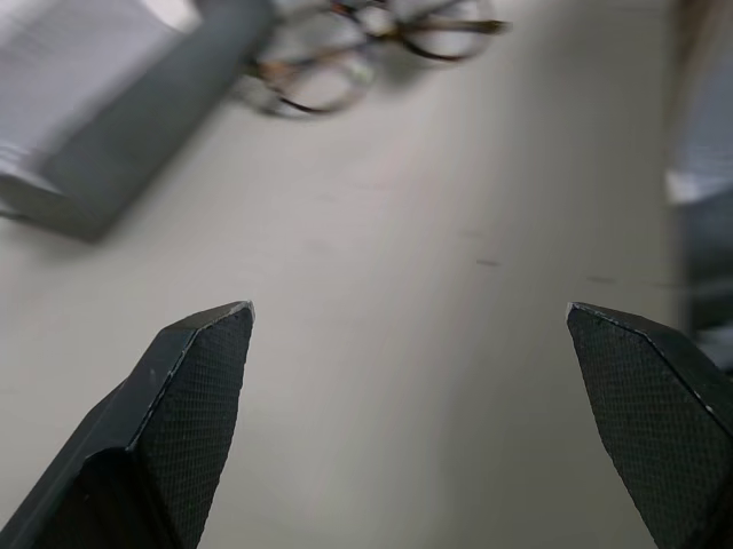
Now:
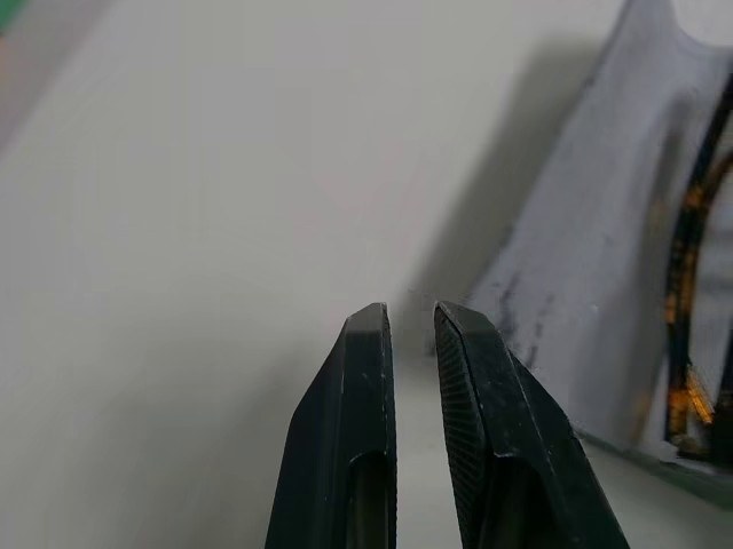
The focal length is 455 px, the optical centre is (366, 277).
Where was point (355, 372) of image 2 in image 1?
on the gripper
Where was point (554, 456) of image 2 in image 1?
on the gripper
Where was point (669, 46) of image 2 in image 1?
[164, 34]
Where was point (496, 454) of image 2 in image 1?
on the gripper
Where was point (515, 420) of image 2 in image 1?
on the gripper
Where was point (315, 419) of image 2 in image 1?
on the gripper
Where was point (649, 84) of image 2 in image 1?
[145, 51]
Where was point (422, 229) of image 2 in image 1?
out of view
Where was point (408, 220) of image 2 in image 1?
out of view
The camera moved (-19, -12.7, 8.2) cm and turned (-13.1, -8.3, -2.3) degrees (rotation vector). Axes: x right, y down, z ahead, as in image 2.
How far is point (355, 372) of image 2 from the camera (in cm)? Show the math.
In image 1: it moves with the camera, so can't triangulate
Estimated depth ≈ 7.1 cm
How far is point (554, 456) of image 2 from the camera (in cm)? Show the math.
In image 1: it moves with the camera, so can't triangulate
Estimated depth ≈ 5.9 cm
